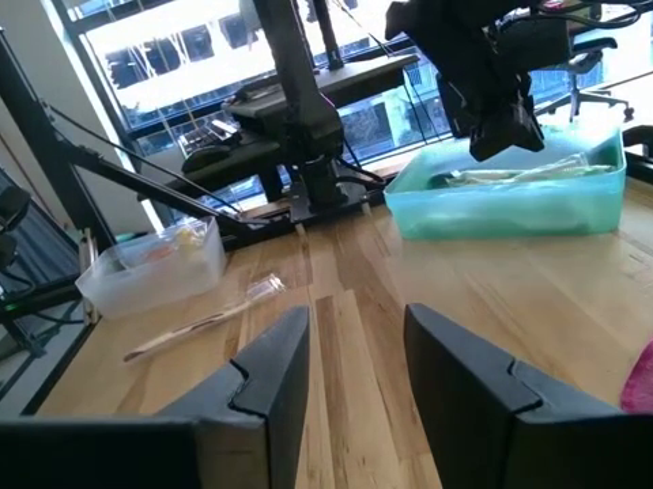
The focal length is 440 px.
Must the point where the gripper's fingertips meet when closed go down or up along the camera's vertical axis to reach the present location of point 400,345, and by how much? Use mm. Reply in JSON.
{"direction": "down", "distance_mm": 71}

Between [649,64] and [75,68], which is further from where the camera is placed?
[649,64]

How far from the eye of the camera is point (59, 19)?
3.075m

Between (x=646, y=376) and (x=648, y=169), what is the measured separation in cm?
33.3

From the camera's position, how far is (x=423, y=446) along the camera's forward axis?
0.964ft

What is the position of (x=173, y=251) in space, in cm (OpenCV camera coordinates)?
(-20.3, 1.0, 58.2)

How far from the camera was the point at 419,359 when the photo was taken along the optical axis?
3.62 inches

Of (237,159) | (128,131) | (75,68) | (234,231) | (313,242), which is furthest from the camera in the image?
(128,131)

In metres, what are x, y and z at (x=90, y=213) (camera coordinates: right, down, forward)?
(-0.357, -0.046, 0.661)

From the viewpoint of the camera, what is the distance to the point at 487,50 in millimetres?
415

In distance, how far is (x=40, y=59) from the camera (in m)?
3.027

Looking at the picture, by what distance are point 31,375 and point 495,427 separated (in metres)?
2.809

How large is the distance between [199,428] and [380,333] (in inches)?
15.36

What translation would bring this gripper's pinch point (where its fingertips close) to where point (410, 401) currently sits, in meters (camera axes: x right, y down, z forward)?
(0.053, 0.099, 0.222)

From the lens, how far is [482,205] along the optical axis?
0.491 m

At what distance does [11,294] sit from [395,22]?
76.0 centimetres

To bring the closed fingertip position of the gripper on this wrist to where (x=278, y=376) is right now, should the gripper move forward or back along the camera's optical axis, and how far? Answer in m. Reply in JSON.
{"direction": "back", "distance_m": 0.041}

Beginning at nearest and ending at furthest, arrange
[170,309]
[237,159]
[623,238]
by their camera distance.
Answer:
[623,238] < [170,309] < [237,159]

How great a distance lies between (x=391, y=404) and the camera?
1.100ft

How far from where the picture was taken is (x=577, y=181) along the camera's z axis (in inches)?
17.03

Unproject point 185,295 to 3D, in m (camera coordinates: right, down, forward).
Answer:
(-0.191, 0.069, 0.597)

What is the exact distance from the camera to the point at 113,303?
0.595 meters

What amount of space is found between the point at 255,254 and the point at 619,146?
0.482 meters

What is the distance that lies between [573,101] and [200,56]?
9.276ft

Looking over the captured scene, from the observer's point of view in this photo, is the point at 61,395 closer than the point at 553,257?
No

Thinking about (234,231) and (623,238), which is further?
(234,231)

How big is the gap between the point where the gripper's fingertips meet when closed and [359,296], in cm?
37.2
